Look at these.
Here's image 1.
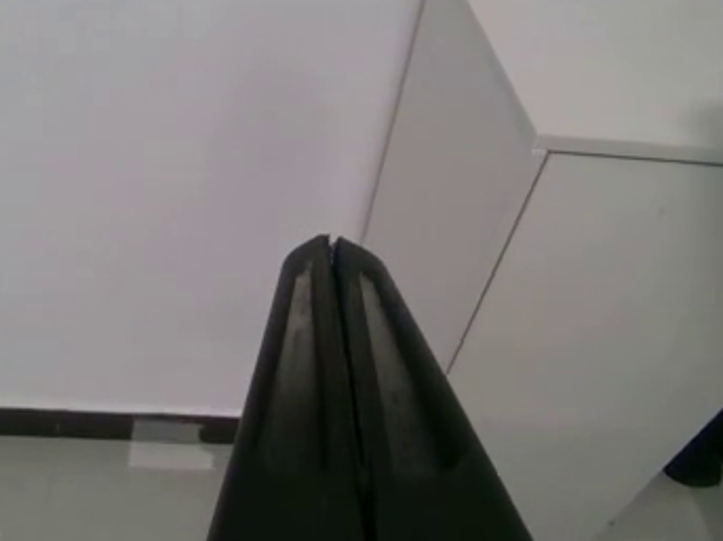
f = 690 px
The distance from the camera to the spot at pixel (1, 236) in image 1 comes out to 0.69 meters.
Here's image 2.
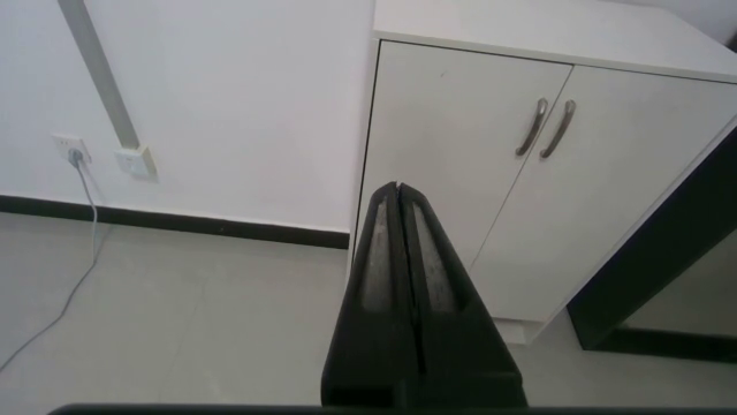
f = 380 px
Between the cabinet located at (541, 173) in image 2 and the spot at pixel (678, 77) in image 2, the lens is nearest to the spot at pixel (678, 77) in image 2.
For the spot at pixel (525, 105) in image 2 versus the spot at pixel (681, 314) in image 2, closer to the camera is the spot at pixel (525, 105) in image 2.
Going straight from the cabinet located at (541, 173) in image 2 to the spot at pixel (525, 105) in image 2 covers 0.13 meters.
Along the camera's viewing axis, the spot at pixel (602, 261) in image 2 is 0.71 meters out.
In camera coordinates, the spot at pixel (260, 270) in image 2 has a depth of 1.05 meters.
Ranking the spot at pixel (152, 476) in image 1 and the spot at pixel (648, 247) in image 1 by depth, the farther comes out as the spot at pixel (152, 476) in image 1.
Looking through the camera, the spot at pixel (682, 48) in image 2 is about 0.50 meters away.
